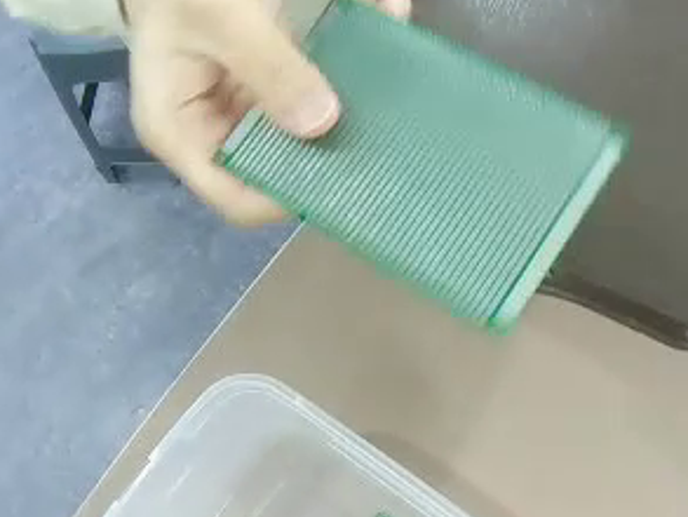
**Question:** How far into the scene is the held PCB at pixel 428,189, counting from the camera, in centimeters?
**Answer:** The depth is 29.2 cm.

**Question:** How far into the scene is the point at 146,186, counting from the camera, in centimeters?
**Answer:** The depth is 166.9 cm.

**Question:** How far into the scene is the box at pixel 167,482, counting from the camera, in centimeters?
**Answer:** The depth is 51.9 cm.

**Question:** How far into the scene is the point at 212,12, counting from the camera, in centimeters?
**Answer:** The depth is 30.6 cm.

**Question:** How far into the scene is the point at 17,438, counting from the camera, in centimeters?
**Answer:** The depth is 152.9 cm.

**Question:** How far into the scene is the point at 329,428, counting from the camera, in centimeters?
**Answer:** The depth is 48.5 cm.

